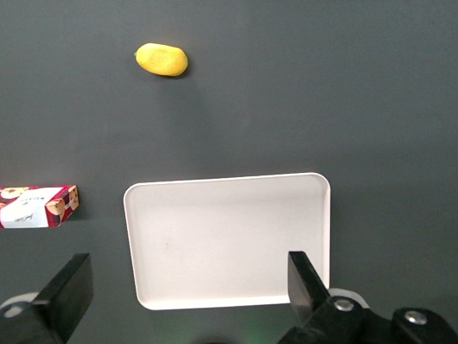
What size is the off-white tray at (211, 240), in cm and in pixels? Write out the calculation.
Actual size ≈ 38.3 cm
Edges: (131, 248), (328, 235)
Apparent size = √((328 − 131)² + (248 − 235)²) = 197 px
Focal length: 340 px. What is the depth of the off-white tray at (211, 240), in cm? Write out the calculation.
Depth = focal length × actual size ÷ apparent size = 340 × 38.3 ÷ 197 = 66.1 cm
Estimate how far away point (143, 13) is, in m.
0.565
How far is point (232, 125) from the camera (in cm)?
60.3
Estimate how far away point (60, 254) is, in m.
0.664
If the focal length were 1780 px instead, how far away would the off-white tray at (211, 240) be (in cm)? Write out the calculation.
Depth = focal length × actual size ÷ apparent size = 1780 × 38.3 ÷ 197 = 346.1 cm
